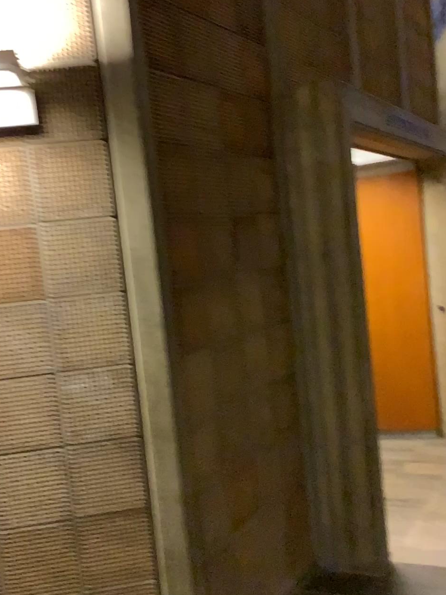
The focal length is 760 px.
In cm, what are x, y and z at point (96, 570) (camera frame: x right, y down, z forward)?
(-43, 94, 259)

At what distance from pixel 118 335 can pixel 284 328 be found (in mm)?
1106

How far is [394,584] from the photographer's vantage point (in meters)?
3.35

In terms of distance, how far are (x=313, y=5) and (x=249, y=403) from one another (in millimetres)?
2181

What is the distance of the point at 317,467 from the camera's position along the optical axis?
357 centimetres

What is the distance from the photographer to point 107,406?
2.57 meters

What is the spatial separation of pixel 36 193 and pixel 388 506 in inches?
111

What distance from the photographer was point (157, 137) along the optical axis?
2.62 metres

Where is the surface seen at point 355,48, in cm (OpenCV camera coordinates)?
(79, -148, 452)

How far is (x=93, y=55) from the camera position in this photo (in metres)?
2.52

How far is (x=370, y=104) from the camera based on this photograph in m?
3.94

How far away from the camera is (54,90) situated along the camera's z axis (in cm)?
251

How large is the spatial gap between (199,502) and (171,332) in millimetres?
645

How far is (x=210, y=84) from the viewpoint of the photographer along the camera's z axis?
2.98 metres

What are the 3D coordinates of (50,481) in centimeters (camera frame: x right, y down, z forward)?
(-58, 62, 255)

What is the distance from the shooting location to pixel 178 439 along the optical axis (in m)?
2.59

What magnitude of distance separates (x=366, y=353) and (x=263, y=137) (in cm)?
111

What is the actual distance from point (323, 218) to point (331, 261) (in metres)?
0.20
